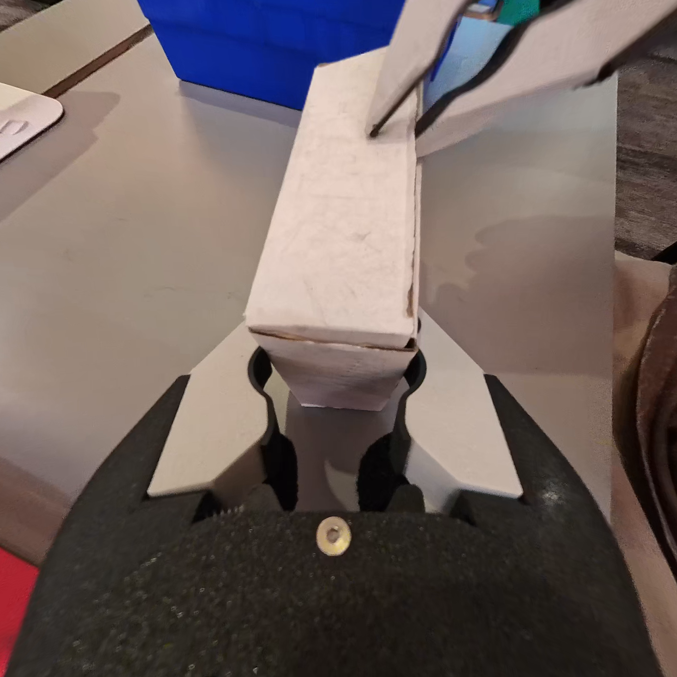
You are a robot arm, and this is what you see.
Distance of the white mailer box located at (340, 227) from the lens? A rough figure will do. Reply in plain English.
The white mailer box located at (340, 227) appears at a camera distance of 10 cm.
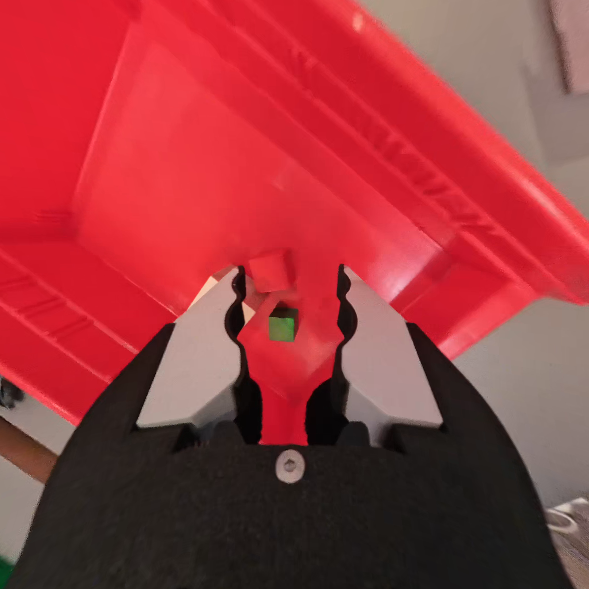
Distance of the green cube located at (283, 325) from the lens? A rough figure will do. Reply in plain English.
The green cube located at (283, 325) appears at a camera distance of 19 cm.
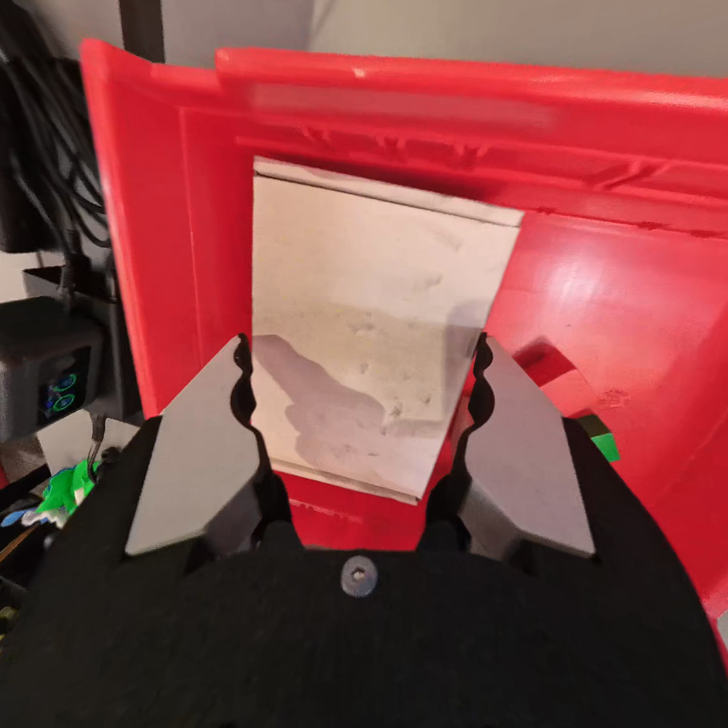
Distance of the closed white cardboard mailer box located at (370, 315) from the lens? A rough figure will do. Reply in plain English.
The closed white cardboard mailer box located at (370, 315) appears at a camera distance of 14 cm.
